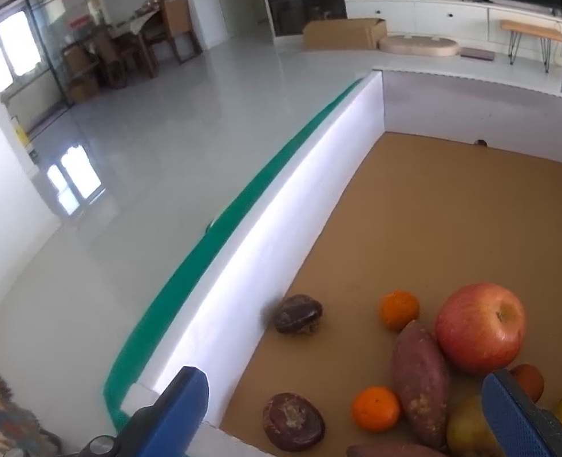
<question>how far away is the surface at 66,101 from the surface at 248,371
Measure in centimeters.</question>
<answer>Around 530.5 centimeters.</answer>
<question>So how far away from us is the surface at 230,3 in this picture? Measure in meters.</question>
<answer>Somewhere near 3.936 meters.</answer>
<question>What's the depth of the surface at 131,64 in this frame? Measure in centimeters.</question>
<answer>The surface at 131,64 sits about 379.5 centimeters away.</answer>
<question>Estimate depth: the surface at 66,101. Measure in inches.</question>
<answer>Depth: 162.2 inches.</answer>
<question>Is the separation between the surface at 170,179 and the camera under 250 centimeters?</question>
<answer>yes</answer>
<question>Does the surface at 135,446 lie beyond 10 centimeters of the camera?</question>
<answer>no</answer>
